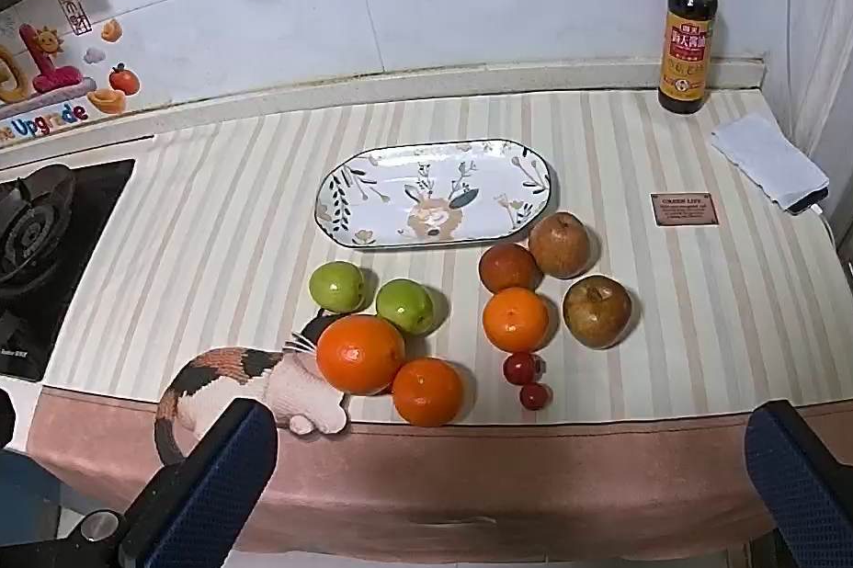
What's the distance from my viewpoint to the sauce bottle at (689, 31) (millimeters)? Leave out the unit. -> 634
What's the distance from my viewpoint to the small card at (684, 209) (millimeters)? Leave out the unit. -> 636
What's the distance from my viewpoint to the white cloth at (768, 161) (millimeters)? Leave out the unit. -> 654
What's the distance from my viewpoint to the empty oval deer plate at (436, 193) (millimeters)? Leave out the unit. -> 668
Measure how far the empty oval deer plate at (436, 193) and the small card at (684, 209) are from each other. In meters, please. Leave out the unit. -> 0.291
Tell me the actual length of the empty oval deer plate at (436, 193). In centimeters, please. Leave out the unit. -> 28.6
